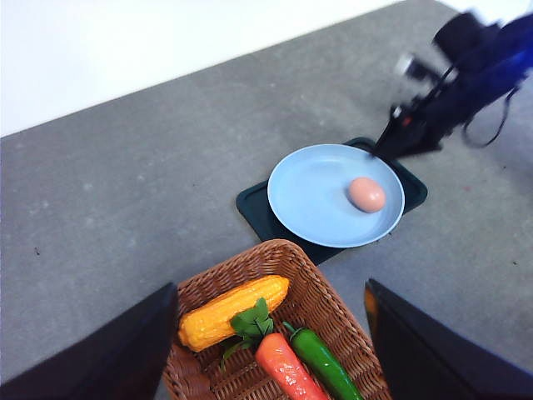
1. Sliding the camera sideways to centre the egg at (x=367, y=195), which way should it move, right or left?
Right
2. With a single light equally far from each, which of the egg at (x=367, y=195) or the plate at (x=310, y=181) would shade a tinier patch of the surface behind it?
The egg
